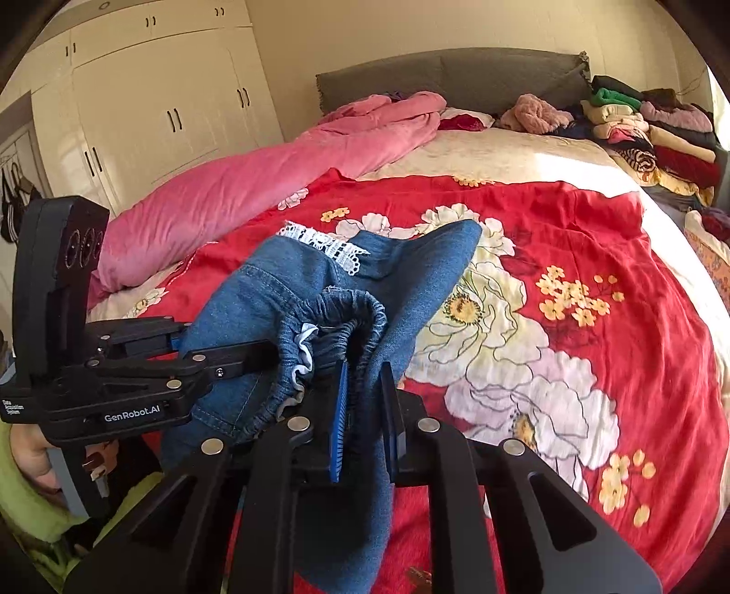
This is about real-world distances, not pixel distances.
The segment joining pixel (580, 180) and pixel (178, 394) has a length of 86.9 cm.
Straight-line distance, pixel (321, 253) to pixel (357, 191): 46.4 cm.
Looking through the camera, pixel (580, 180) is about 52.8 cm away.
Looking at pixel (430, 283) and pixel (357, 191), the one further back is pixel (357, 191).
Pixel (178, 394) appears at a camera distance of 9.0 cm.
